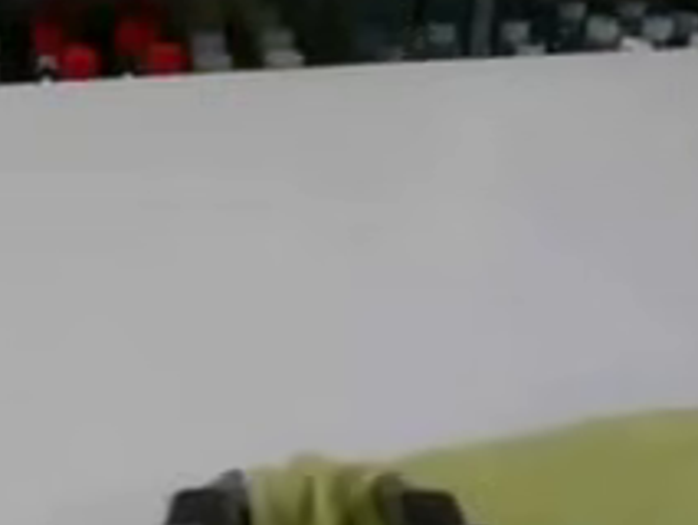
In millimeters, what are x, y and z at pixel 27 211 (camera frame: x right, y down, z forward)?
(-101, -16, 332)

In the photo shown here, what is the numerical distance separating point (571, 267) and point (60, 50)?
0.745m

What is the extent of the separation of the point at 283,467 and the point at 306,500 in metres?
0.013

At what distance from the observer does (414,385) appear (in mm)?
278

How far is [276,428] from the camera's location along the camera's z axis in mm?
258

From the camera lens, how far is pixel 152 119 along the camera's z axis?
0.396 metres

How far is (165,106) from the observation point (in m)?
0.405

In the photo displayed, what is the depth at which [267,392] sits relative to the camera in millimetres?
270

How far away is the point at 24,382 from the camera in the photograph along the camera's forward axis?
26.2 centimetres

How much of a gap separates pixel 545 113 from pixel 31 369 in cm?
24.1

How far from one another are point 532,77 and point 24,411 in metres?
0.282

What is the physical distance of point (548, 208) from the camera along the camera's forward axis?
36.7cm

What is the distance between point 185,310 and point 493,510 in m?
0.102

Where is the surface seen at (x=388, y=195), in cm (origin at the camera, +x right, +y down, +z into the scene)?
(1.2, -2.2, 36.5)

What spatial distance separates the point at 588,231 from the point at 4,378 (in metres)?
0.191

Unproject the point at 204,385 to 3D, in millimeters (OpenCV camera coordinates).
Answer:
(-37, 31, 270)

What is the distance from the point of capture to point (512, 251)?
342 millimetres

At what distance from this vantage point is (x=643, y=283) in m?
0.332
